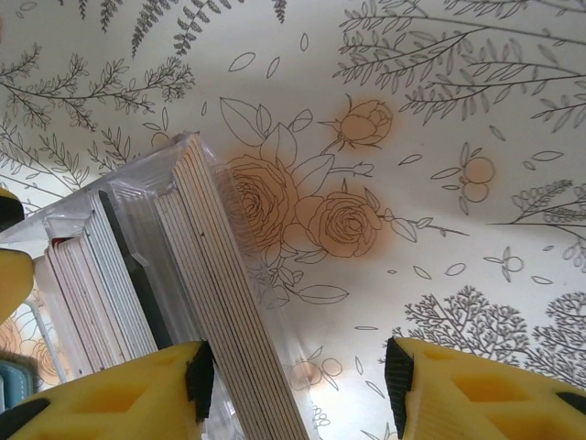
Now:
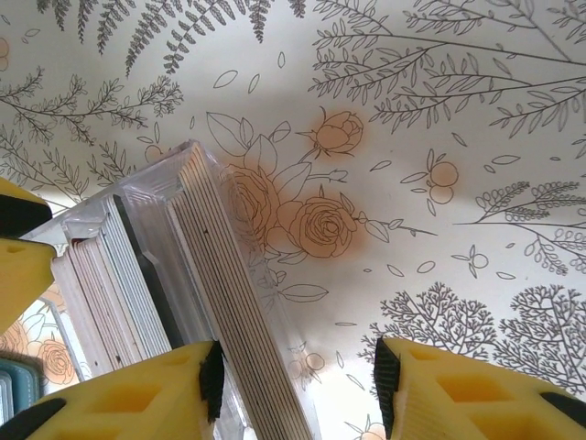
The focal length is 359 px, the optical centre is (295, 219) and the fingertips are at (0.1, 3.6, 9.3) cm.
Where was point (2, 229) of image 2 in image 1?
out of view
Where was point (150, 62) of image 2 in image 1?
[159, 42]
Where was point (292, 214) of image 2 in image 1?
[312, 210]
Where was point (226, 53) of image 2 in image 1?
[243, 33]
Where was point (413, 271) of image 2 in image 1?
[441, 274]
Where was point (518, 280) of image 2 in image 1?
[555, 286]
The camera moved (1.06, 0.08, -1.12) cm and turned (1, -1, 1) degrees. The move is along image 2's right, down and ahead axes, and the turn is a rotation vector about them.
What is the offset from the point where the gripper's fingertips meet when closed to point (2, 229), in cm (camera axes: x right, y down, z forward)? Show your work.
In image 1: out of view, so can't triangulate
Depth by eye: about 15.3 cm
Right of the camera: about -12.7 cm
Down from the camera: about 0.4 cm
Offset = (right, down, depth) - fingertips = (-12.7, 0.4, 15.3) - (0.1, 3.6, 9.3) = (-12.8, -3.2, 6.0) cm
If I closed now, would that point be between the fingertips? no
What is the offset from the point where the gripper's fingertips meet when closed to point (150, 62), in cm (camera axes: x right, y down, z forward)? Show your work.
In image 1: (159, 42)
Lens distortion: small
With the camera's turn undone = (159, 42) rotated by (-1, 1, -1) degrees = (164, 53)
Shift in x = 164 - 150 = 14 px
Pixels from centre = 164 - 295 = -131 px
Depth = (focal length * move right - pixels from centre * move ahead) / shift = (359 * 1.06 - (-131) * (-1.12)) / 14 = (380.54 - 146.72) / 14 = 233.82 / 14 = 16.7 cm
Right of the camera = (x - centre x) * depth / focal length = (150 - 295) * 16.7 / 359 = -6.7 cm
Down from the camera = (y - centre y) * depth / focal length = (62 - 219) * 16.7 / 359 = -7.3 cm
Offset = (right, down, depth) - fingertips = (-6.7, -7.3, 16.7) - (0.1, 3.6, 9.3) = (-6.8, -10.9, 7.4) cm
If I closed now, would that point be between the fingertips? no
